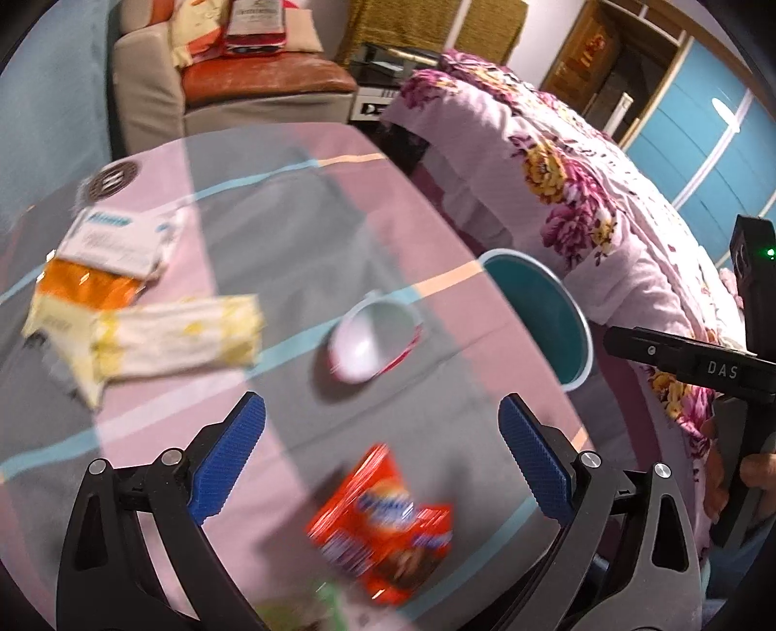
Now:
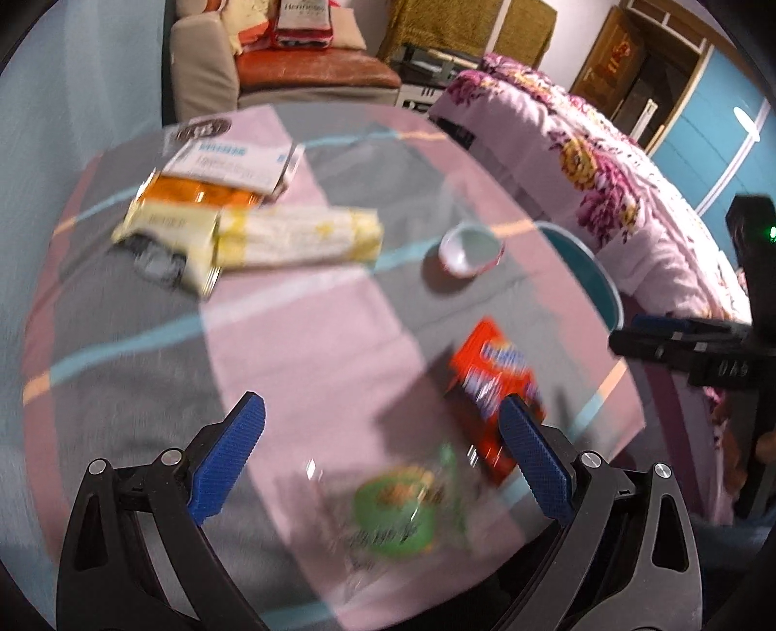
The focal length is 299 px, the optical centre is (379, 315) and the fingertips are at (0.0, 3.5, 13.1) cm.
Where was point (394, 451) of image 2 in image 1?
[277, 579]
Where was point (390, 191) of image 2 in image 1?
[291, 250]
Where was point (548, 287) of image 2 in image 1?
[487, 358]
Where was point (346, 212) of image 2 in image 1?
[219, 302]
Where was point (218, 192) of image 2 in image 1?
[102, 279]
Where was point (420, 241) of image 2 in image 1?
[314, 326]
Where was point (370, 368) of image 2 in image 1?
[246, 495]
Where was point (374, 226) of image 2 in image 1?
[250, 318]
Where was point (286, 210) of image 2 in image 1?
[155, 307]
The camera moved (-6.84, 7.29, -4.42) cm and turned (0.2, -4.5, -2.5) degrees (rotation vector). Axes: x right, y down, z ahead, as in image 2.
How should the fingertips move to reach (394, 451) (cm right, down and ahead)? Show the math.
Same point in image 1: (277, 579)
Lens distortion: too large to triangulate
Depth by eye ≈ 17.0 cm
Right of the camera ≈ 0.9 cm
Down from the camera ≈ 8.3 cm
Offset = (right, down, depth) − fingertips = (0.9, 8.3, 17.0) − (0.0, 3.5, 13.1) = (0.9, 4.8, 3.9) cm
If I closed now, would that point be between the fingertips? no
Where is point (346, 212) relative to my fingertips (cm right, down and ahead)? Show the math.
Same point in image 1: (219, 302)
Lens distortion: too large to triangulate
Depth by eye ≈ 24.0 cm
Right of the camera ≈ -2.8 cm
Down from the camera ≈ -8.7 cm
Offset = (right, down, depth) − fingertips = (-2.8, -8.7, 24.0) − (0.0, 3.5, 13.1) = (-2.8, -12.2, 10.9) cm
If I closed now, would that point be between the fingertips? no
